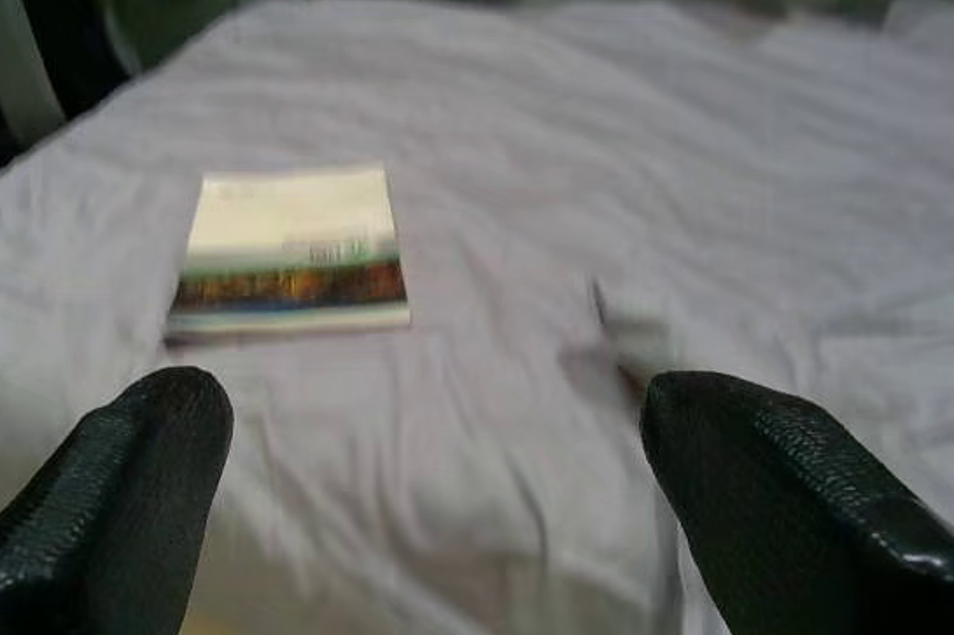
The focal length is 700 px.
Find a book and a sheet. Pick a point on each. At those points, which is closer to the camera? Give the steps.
Book: pixel (291, 251), depth ≈ 65.5 cm
Sheet: pixel (441, 516), depth ≈ 45.6 cm
Comparison: 45.6 < 65.5
Closer: sheet
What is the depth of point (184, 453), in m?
0.085
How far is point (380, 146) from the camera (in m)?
0.817
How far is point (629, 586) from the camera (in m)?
0.415
